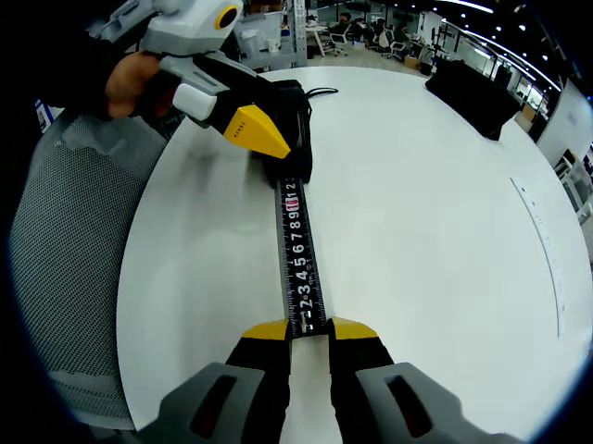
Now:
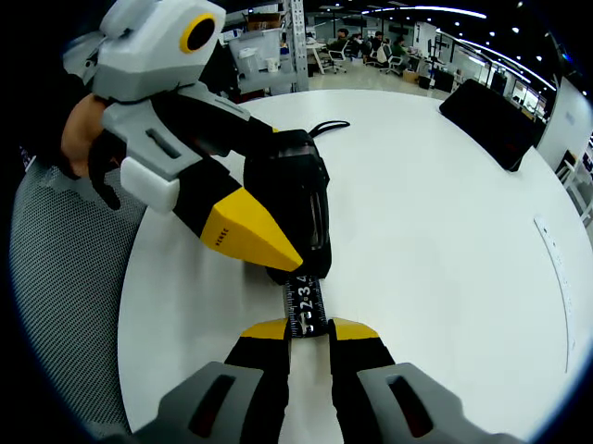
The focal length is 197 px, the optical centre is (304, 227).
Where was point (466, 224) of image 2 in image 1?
[435, 164]
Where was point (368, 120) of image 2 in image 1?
[358, 93]
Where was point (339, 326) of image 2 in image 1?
on the gripper
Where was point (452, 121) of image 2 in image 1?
[438, 96]
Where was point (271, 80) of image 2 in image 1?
[272, 60]
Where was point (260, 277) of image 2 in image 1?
[258, 188]
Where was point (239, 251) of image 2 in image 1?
[249, 139]
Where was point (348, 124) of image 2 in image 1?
[337, 91]
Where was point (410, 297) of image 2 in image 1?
[381, 204]
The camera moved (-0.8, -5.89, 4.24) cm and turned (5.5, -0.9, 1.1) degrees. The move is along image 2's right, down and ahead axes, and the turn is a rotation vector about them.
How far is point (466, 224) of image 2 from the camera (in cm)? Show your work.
In image 1: (435, 164)
Lens distortion: too large to triangulate
Estimated depth ≈ 15.5 cm
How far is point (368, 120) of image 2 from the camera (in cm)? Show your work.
In image 1: (358, 93)
Lens distortion: too large to triangulate
Estimated depth ≈ 28.0 cm
